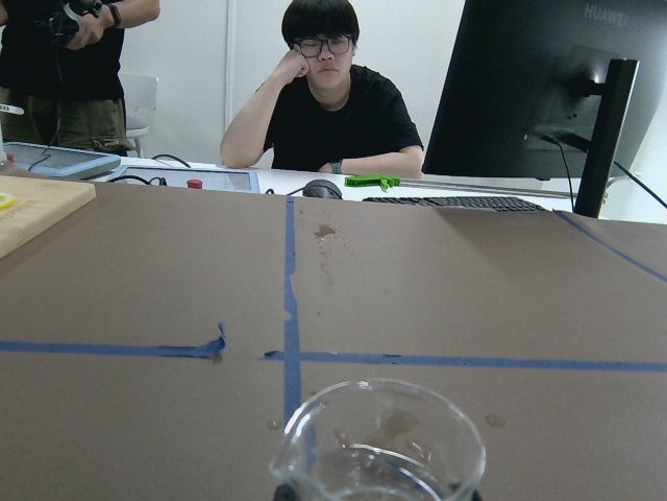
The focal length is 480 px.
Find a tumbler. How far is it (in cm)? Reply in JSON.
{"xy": [381, 448], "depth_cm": 21.5}
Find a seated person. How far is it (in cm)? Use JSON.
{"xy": [323, 99], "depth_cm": 134.9}
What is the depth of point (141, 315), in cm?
33.7
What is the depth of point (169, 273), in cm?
40.5
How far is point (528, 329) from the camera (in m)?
0.38
